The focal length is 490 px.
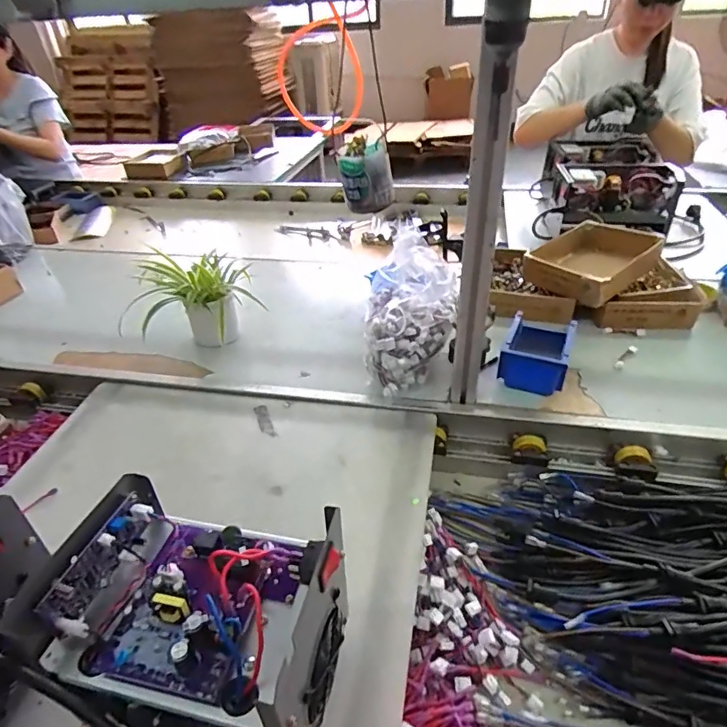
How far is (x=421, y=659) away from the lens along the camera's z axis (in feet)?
1.761

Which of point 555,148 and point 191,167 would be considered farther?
point 191,167

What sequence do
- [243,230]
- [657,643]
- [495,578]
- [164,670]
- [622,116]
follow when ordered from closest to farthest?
[164,670]
[657,643]
[495,578]
[622,116]
[243,230]

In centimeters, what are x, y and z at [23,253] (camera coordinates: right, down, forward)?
(-94.9, -30.7, 136.3)

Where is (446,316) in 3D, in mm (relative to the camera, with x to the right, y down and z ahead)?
(133, -75, 777)

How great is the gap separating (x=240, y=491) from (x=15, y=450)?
43.7 cm

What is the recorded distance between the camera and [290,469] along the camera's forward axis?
2.320 feet

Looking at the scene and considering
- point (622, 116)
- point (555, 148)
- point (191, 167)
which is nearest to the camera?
point (622, 116)

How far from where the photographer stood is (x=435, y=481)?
2.531 ft

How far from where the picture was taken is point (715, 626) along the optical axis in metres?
0.516

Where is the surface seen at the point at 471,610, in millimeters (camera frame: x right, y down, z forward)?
(127, 290, 574)

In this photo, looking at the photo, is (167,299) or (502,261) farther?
(502,261)

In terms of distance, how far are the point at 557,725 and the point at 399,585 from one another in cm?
20.2

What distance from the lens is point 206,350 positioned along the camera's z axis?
948mm

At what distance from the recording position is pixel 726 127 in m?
1.865

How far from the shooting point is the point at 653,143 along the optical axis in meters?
1.471

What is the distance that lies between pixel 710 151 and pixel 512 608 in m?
1.955

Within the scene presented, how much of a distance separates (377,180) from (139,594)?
0.487 meters

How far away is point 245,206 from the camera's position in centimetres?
188.6

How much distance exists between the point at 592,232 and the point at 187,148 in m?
1.809

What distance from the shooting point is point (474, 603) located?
1.895ft

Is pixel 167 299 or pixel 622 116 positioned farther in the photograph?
pixel 622 116

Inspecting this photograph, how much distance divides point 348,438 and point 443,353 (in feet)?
0.801
